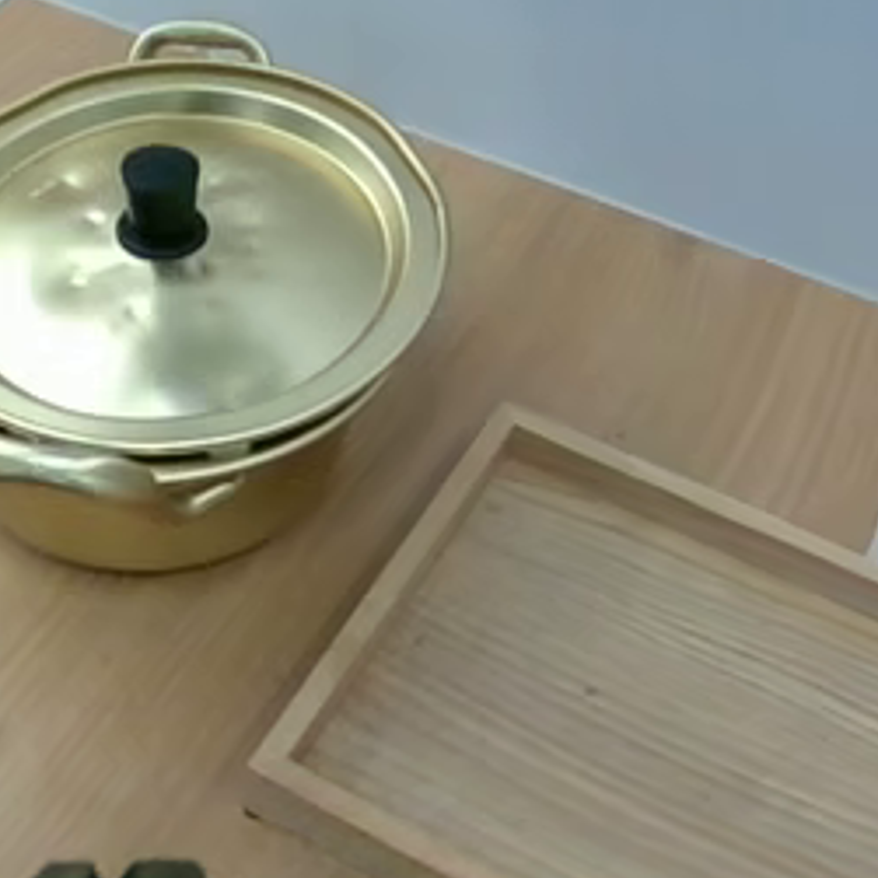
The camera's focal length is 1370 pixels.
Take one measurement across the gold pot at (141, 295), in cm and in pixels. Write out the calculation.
Physical size ≈ 17.6 cm
Opposite edges: (4, 525), (279, 70)
Size in the image = sqrt((279 - 4)^2 + (525 - 70)^2) = 532 px
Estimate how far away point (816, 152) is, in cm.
48.7
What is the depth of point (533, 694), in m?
0.393
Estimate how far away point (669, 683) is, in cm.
39.5
